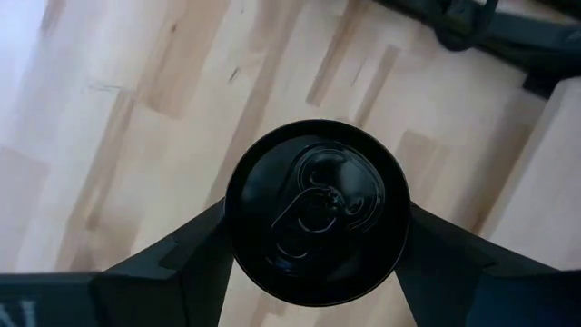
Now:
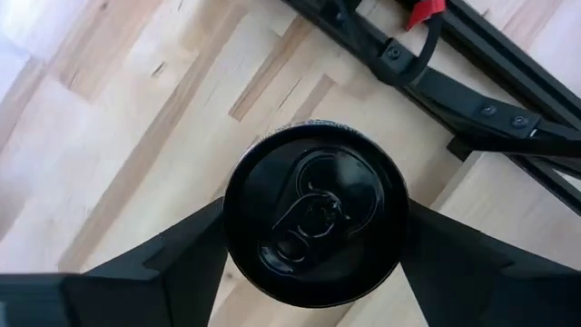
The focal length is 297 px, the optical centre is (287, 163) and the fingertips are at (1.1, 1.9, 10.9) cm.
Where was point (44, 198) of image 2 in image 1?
[154, 218]
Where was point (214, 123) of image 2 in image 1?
[295, 112]
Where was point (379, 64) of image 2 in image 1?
[445, 20]
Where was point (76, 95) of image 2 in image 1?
[165, 116]
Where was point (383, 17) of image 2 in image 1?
out of view
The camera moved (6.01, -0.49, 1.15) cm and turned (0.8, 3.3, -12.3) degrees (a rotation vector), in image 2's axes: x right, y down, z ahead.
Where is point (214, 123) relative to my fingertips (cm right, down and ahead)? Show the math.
Match in image 1: (295, 112)
Lens distortion: small
Without the rotation = (295, 112) rotated by (-0.8, -3.3, 12.3) degrees = (288, 117)
Parallax in x = 288 - 214 = 74 px
Pixels from centre = 288 - 287 = 1 px
Depth = (focal length * move right - pixels from centre * move ahead) / parallax = (297 * 6.01 - 1 * 1.15) / 74 = (1784.97 - 1.15) / 74 = 1783.82 / 74 = 24.1 cm
Right of the camera = (x - centre x) * depth / focal length = (214 - 287) * 24.1 / 297 = -5.9 cm
Down from the camera = (y - centre y) * depth / focal length = (123 - 163) * 24.1 / 297 = -3.2 cm
From the fingertips = (right, down, depth) - fingertips = (-5.9, -3.2, 24.1) - (1.1, 1.9, 10.9) = (-7.0, -5.1, 13.2) cm
Between the fingers? no
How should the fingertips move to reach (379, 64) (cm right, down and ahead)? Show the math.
Match in image 1: (445, 20)
Lens distortion: small
Without the rotation = (445, 20) rotated by (-0.8, -3.3, 12.3) degrees = (448, 63)
Parallax in x = 448 - 379 = 69 px
Pixels from centre = 448 - 287 = 161 px
Depth = (focal length * move right - pixels from centre * move ahead) / parallax = (297 * 6.01 - 161 * 1.15) / 69 = (1784.97 - 185.15) / 69 = 1599.82 / 69 = 23.2 cm
Right of the camera = (x - centre x) * depth / focal length = (379 - 287) * 23.2 / 297 = 7.2 cm
Down from the camera = (y - centre y) * depth / focal length = (64 - 163) * 23.2 / 297 = -7.7 cm
From the fingertips = (right, down, depth) - fingertips = (7.2, -7.7, 23.2) - (1.1, 1.9, 10.9) = (6.1, -9.6, 12.3) cm
Between the fingers? no
